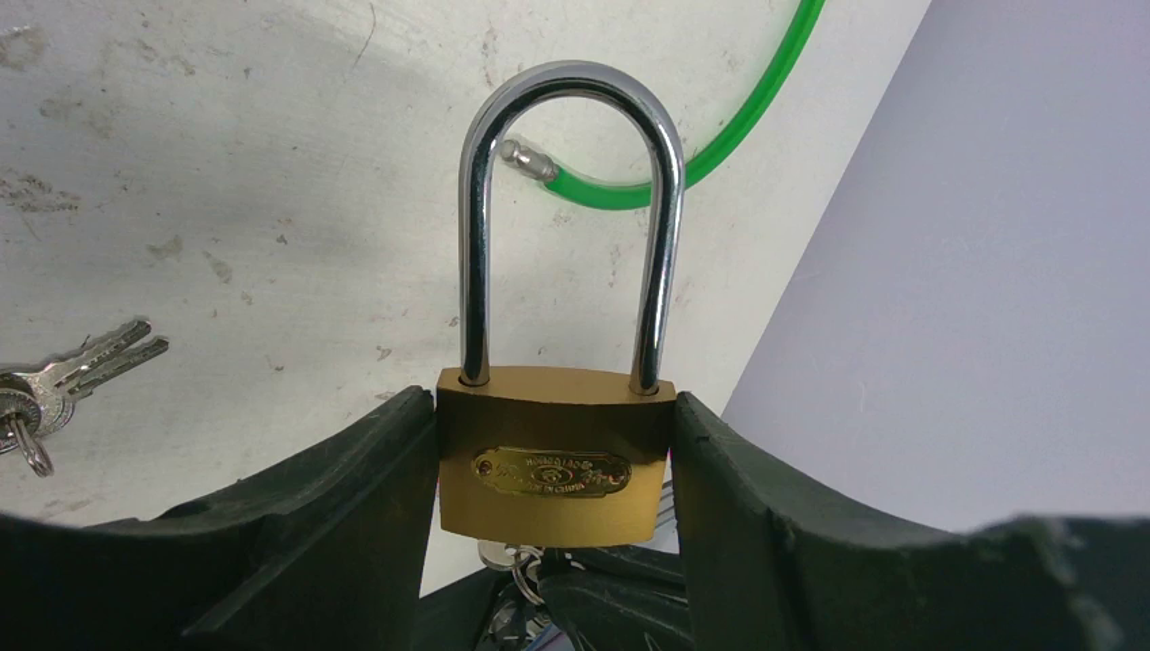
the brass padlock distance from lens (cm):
13.3
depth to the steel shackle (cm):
12.2
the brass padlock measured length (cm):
11.0
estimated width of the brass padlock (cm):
4.7
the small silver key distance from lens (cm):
15.8
